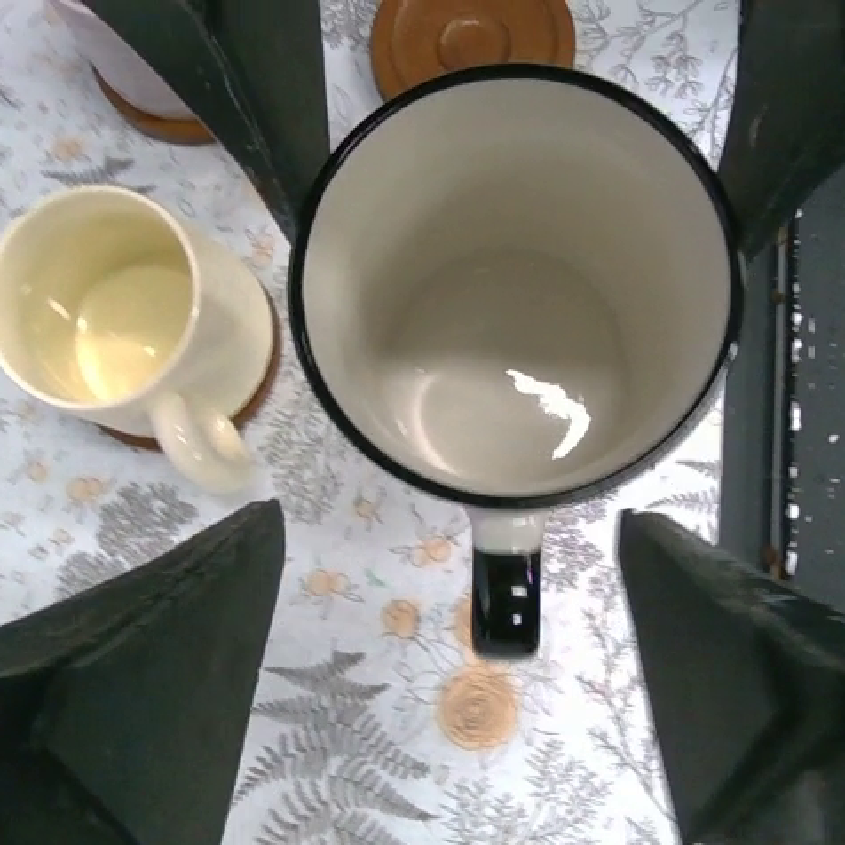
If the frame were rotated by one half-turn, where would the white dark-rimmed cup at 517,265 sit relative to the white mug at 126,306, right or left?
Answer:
left
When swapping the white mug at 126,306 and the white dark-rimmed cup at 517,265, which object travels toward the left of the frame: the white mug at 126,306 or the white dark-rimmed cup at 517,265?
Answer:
the white dark-rimmed cup
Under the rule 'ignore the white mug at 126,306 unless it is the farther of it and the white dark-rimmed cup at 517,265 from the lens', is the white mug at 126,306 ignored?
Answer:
no
